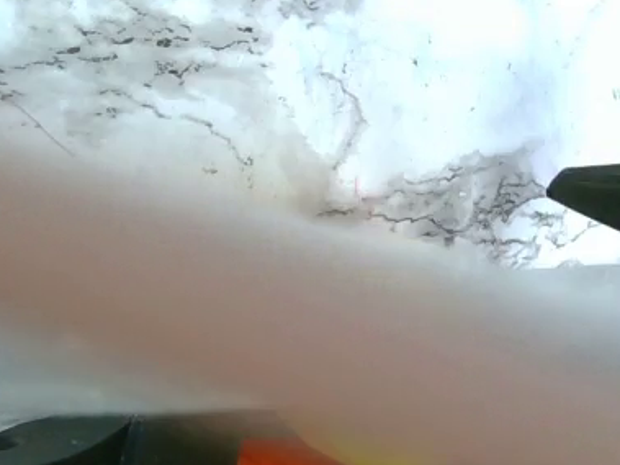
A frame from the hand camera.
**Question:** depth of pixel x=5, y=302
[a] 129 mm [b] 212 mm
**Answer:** [a]

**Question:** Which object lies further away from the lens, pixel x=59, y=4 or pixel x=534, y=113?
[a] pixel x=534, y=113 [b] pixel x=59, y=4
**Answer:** [a]

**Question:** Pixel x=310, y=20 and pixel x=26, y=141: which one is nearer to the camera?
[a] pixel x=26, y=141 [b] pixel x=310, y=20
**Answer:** [a]

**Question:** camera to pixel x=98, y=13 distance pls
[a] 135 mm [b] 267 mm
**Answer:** [a]

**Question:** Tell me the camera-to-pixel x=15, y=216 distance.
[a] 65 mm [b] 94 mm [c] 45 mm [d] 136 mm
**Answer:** [d]

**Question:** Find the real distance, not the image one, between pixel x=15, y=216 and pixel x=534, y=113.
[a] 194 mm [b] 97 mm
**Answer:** [a]

